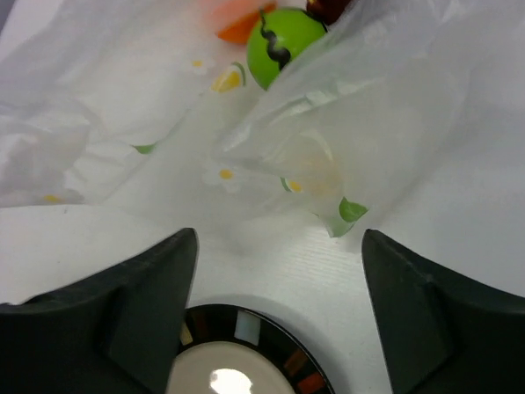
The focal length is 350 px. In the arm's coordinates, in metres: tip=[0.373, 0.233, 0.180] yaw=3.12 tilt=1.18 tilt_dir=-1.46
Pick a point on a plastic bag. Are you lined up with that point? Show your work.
Plastic bag: at (94, 91)
Where the gripper would land if lowered straight down: (337, 267)
Offset right in the picture ~ -0.311 m
Offset up in the picture ~ 0.234 m
Picture right, in the arm's axes = (cos(yaw), sin(yaw)) = (cos(3.12), sin(3.12)) = (-1.000, 0.022)
Picture up, in the arm's axes = (-sin(yaw), cos(yaw)) = (-0.022, -1.000)
Move = offset right * picture right + offset up * picture up = -0.311 * (-1.000, 0.022) + 0.234 * (-0.022, -1.000) = (0.306, -0.241) m
Goal = tip + move = (0.373, 0.233) + (0.306, -0.241) = (0.679, -0.008) m
Length of the move = sqrt(0.306**2 + (-0.241)**2) = 0.390 m
Lined up (within 0.02 m)? 0.390 >= 0.02, so no
